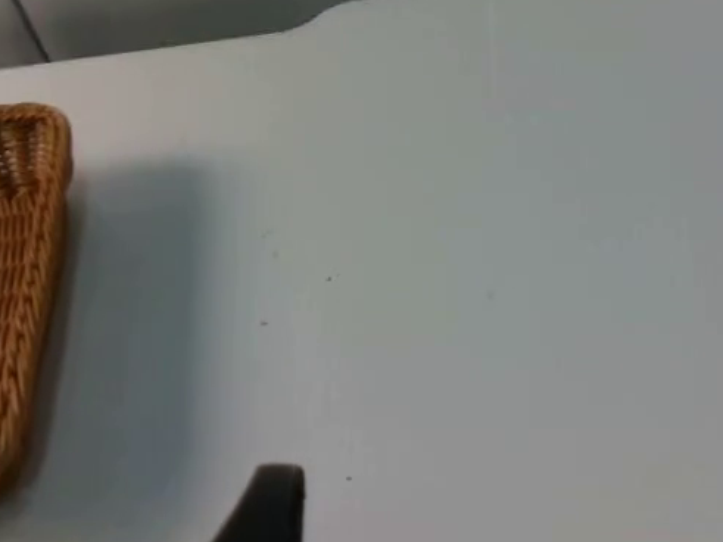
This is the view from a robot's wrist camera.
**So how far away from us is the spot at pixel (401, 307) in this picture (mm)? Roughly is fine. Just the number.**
533

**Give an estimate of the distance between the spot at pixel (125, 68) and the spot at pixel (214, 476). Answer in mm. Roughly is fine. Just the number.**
397

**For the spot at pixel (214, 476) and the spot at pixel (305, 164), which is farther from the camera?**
spot at pixel (305, 164)

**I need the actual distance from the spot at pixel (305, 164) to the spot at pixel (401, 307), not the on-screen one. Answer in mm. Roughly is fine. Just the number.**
150

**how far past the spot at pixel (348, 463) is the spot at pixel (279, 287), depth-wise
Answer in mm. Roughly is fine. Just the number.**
88

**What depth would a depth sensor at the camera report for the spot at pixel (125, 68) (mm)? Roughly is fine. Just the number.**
737

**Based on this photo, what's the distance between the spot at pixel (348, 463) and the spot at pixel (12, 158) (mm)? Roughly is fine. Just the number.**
331

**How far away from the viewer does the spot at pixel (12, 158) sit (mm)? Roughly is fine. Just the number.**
620

